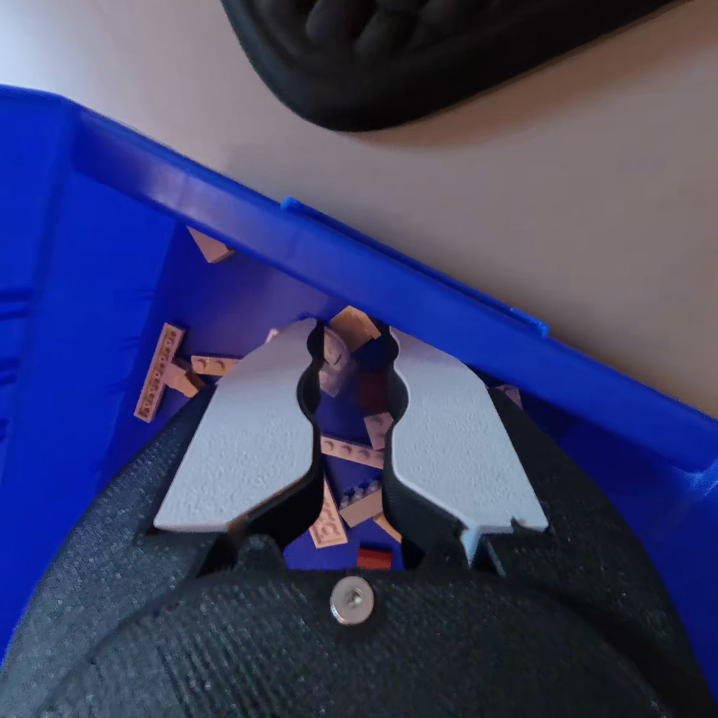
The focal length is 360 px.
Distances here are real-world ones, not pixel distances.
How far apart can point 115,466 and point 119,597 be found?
151 millimetres

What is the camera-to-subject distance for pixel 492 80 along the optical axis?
118mm

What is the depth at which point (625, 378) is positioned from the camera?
3.72 inches

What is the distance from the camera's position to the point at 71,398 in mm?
134

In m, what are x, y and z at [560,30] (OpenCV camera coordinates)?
(0.061, -0.100, 0.109)

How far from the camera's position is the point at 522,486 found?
7.1cm

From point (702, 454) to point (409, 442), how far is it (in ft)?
0.262

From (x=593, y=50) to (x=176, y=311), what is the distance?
17.7 centimetres

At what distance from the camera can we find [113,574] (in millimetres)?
56

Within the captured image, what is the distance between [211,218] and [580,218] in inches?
4.94

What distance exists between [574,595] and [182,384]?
14.9 centimetres

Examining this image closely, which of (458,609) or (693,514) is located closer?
(458,609)

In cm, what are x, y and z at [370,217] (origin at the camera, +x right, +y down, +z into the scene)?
(0.4, -5.5, 13.8)

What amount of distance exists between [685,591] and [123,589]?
127mm

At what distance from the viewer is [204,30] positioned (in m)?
0.125

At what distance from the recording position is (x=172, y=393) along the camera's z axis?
0.165 metres

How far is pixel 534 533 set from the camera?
6.4 centimetres

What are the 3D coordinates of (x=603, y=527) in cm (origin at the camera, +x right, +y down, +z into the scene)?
(4.2, 2.9, 6.4)

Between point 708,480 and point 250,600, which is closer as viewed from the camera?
point 250,600

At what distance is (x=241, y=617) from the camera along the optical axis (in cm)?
4.9
